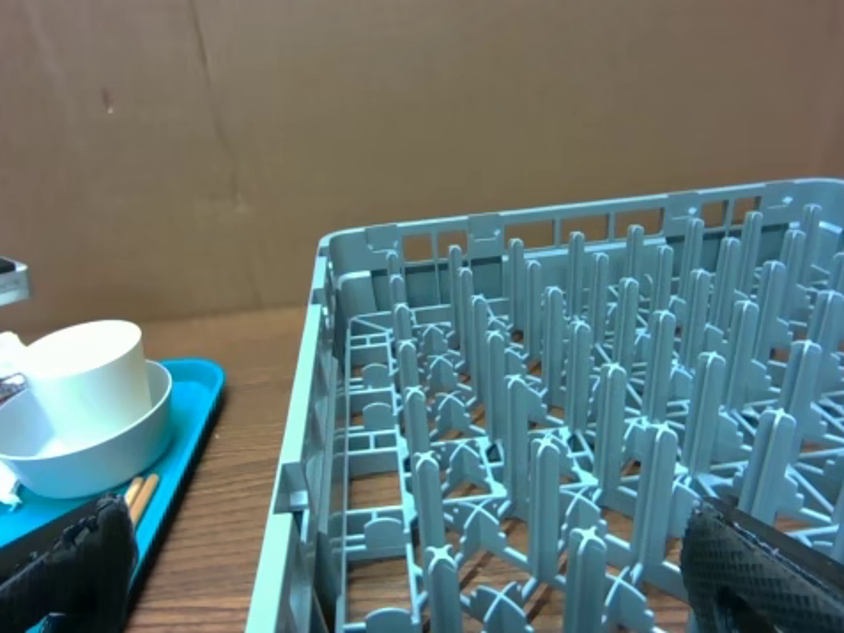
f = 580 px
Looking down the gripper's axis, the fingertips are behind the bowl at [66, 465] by 209 millimeters.
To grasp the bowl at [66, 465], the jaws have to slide left.
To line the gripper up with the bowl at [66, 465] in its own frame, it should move 211 millimeters left and 159 millimeters down.
